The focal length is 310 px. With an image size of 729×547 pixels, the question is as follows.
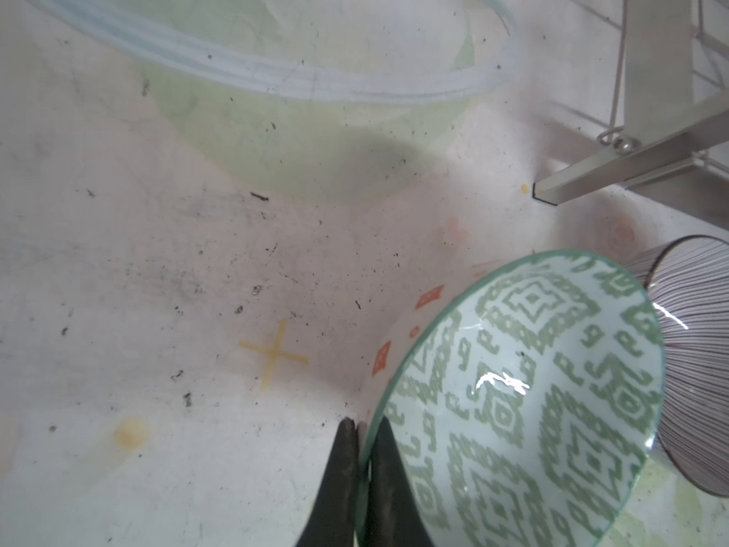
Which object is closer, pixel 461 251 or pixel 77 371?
pixel 77 371

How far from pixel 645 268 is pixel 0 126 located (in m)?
0.291

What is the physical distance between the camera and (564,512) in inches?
4.93

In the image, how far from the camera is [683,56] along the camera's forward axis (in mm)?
145

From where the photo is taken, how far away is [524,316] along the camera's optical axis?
0.126 m

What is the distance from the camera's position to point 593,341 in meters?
0.125

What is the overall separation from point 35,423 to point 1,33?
156 mm

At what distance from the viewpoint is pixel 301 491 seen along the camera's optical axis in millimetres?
147

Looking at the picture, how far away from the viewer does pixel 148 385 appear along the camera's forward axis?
134mm

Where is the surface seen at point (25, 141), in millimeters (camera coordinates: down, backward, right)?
(-53, -129, -145)

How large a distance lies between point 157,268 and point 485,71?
0.220 m

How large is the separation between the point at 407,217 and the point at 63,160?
161mm

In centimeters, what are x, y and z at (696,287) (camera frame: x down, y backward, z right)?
(0.7, -17.4, 18.8)

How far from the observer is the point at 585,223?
0.683 feet

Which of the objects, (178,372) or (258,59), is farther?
(258,59)

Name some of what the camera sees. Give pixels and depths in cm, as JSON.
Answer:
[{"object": "green-patterned bowl", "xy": [520, 402], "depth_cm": 13.4}]

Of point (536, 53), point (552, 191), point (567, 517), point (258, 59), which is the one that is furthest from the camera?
point (536, 53)

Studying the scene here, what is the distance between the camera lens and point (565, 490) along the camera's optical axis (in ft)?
0.420
